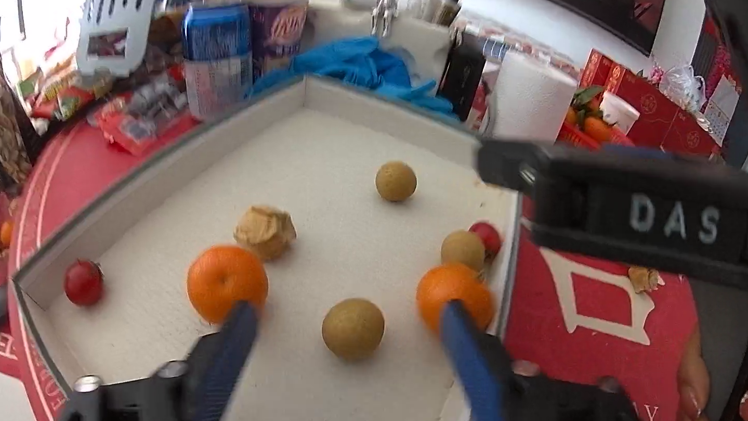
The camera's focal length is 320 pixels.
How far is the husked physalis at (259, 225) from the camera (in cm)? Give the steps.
Physical size ≈ 2.9 cm
Edge pixels: (243, 214), (290, 246)
Size in pixels = √((290 - 243)² + (246 - 214)²) = 57 px
Distance from the camera = focal length × physical size / size in pixels = 320 × 2.9 / 57 = 16.3 cm
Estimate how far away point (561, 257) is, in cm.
19.9
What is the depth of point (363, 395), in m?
0.122
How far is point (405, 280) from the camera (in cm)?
16.9
